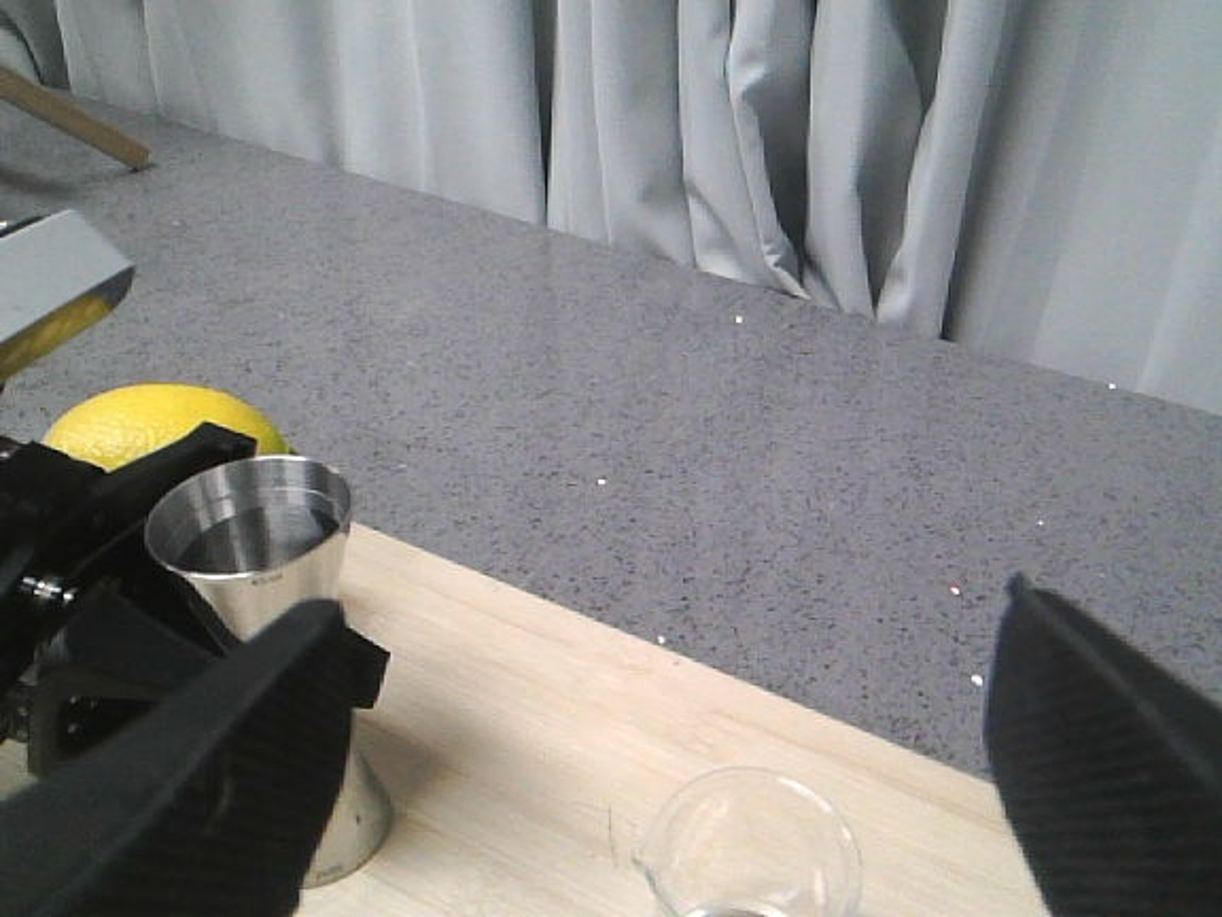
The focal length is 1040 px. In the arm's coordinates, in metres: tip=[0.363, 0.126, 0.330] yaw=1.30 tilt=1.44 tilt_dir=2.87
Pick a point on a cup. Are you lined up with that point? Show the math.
Cup: pixel (724, 858)
Going straight down, the gripper lands: below the image
Gap right in the image ≈ 0.013 m
Gap up in the image ≈ 0.085 m
Image right, in the arm's axes = (cos(yaw), sin(yaw)) = (cos(1.30), sin(1.30)) = (0.267, 0.964)
Image up, in the arm's axes = (-sin(yaw), cos(yaw)) = (-0.964, 0.267)
Move = gap right × image right + gap up × image up = 0.013 × (0.267, 0.964) + 0.085 × (-0.964, 0.267) = (-0.078, 0.035) m
Goal = tip + move = (0.363, 0.126) + (-0.078, 0.035) = (0.285, 0.161) m
Length of the move = √((-0.078)² + 0.035²) = 0.085 m
Lined up (within 0.02 m)? 0.085 ≥ 0.02, so no
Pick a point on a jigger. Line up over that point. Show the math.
Jigger: pixel (251, 529)
Going straight down, the gripper lands: below the image
Gap right in the image ≈ -0.107 m
Gap up in the image ≈ 0.129 m
Image right, in the arm's axes = (cos(yaw), sin(yaw)) = (cos(1.30), sin(1.30)) = (0.267, 0.964)
Image up, in the arm's axes = (-sin(yaw), cos(yaw)) = (-0.964, 0.267)
Move = gap right × image right + gap up × image up = -0.107 × (0.267, 0.964) + 0.129 × (-0.964, 0.267) = (-0.153, -0.069) m
Goal = tip + move = (0.363, 0.126) + (-0.153, -0.069) = (0.210, 0.057) m
Length of the move = √((-0.153)² + (-0.069)²) = 0.168 m
Lined up to begin with (within 0.02 m)? 0.168 ≥ 0.02, so no
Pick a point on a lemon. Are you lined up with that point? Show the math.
Lemon: pixel (124, 423)
Going straight down, the gripper lands: below the image
Gap right in the image ≈ -0.195 m
Gap up in the image ≈ 0.236 m
Image right, in the arm's axes = (cos(yaw), sin(yaw)) = (cos(1.30), sin(1.30)) = (0.267, 0.964)
Image up, in the arm's axes = (-sin(yaw), cos(yaw)) = (-0.964, 0.267)
Move = gap right × image right + gap up × image up = -0.195 × (0.267, 0.964) + 0.236 × (-0.964, 0.267) = (-0.280, -0.125) m
Goal = tip + move = (0.363, 0.126) + (-0.280, -0.125) = (0.083, 0.001) m
Length of the move = √((-0.280)² + (-0.125)²) = 0.307 m
Lined up (within 0.02 m)? 0.307 ≥ 0.02, so no
